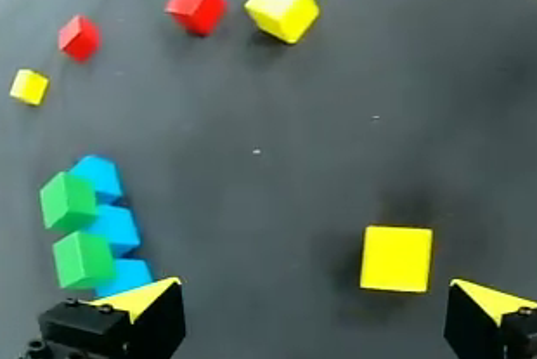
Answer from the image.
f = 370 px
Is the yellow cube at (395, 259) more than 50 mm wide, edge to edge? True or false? false
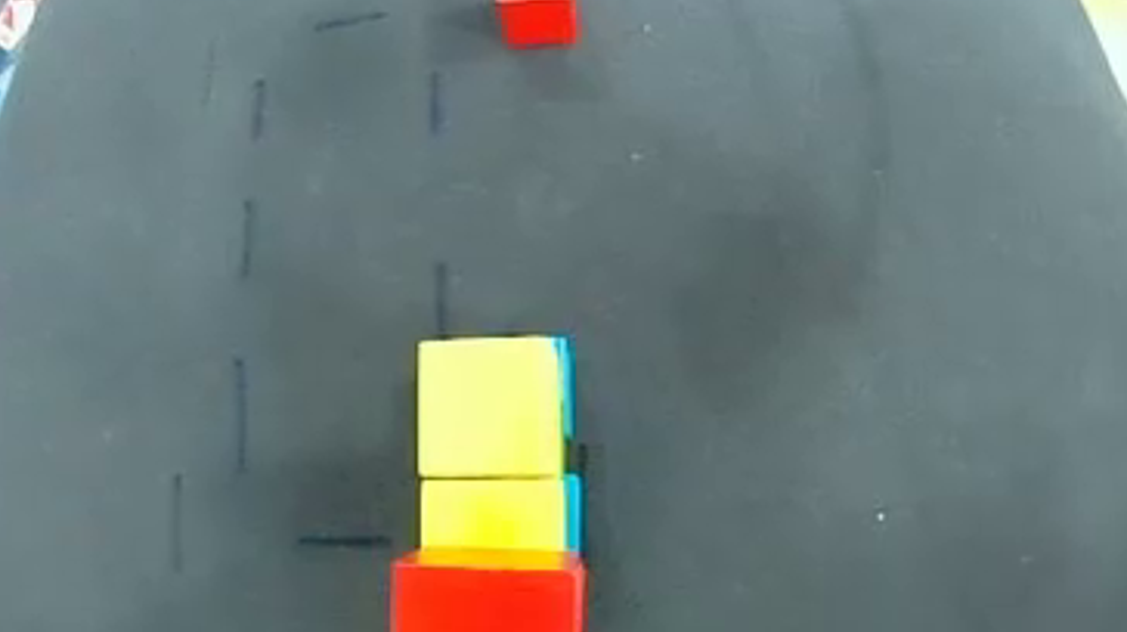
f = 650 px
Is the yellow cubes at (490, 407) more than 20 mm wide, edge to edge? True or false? true
